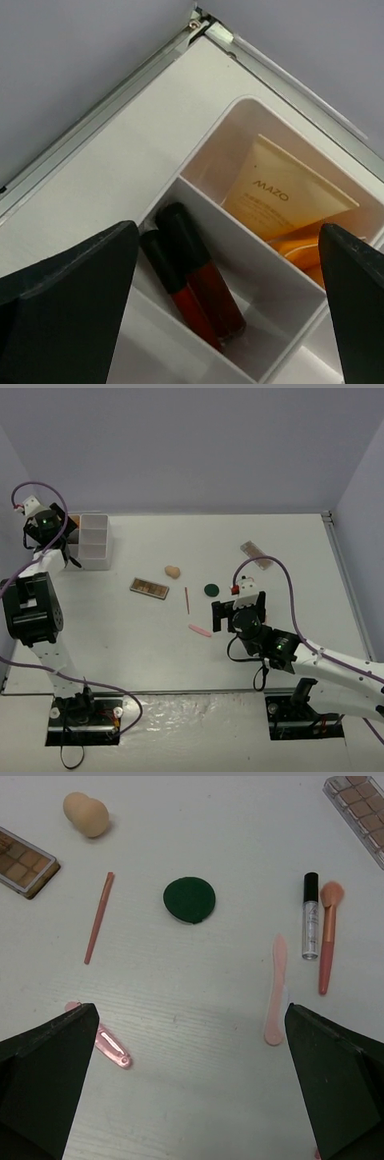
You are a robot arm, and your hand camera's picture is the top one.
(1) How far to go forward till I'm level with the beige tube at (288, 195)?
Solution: approximately 1.2 inches
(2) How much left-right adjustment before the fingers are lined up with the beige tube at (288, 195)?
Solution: 1.1 inches to the right
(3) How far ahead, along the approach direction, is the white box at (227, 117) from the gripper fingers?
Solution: approximately 2.3 inches
